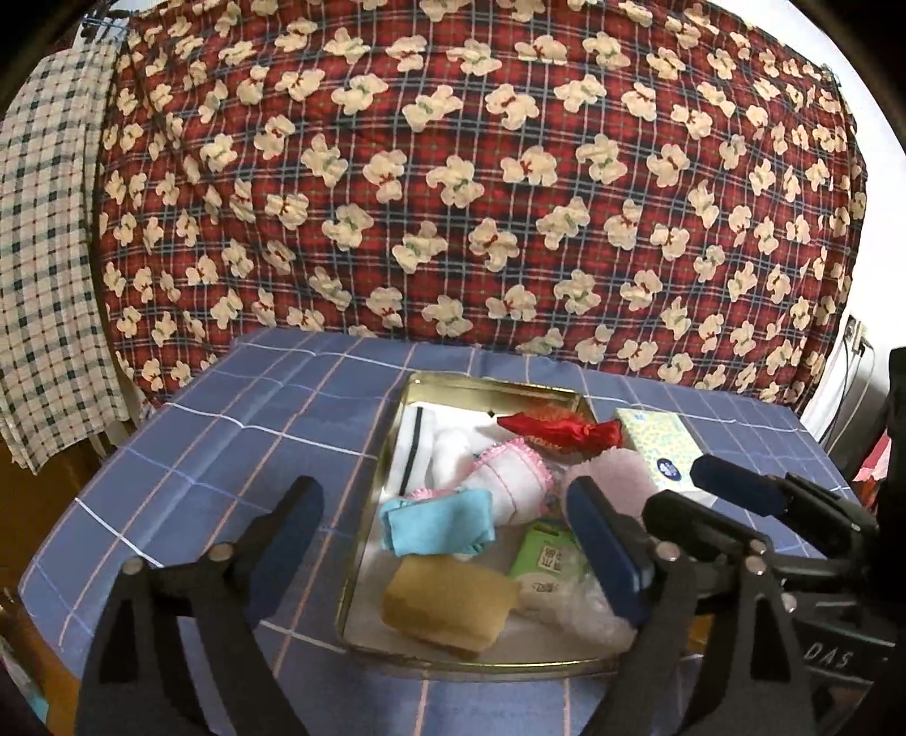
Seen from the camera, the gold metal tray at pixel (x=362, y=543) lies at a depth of 21 cm.
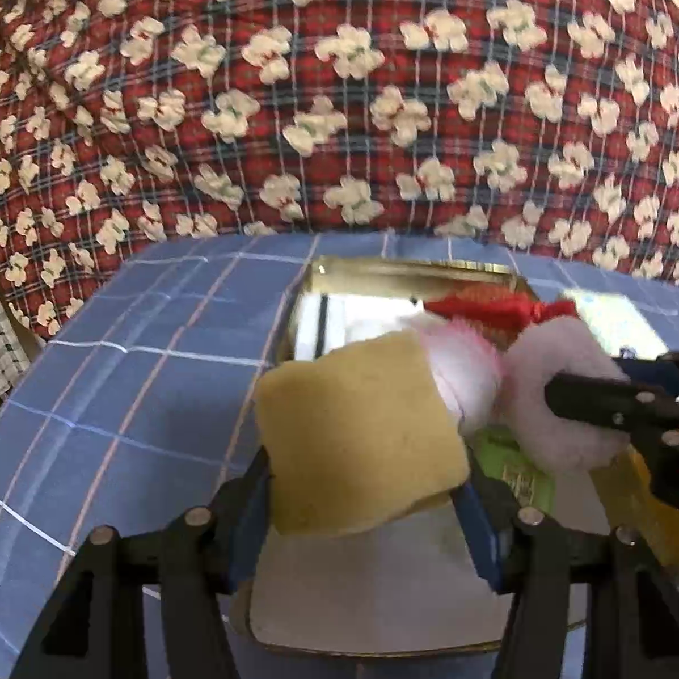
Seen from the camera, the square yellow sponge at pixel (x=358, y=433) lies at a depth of 10 cm.
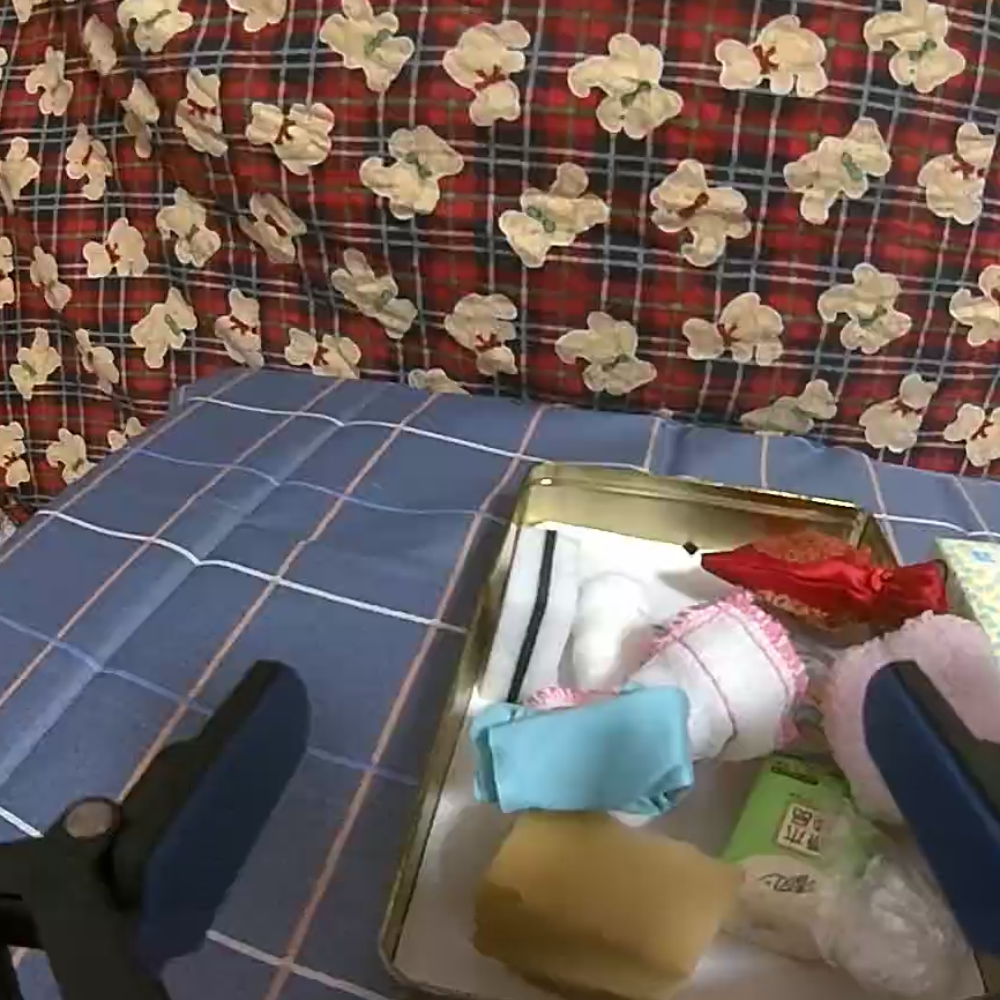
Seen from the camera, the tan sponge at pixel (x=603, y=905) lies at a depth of 15 cm.
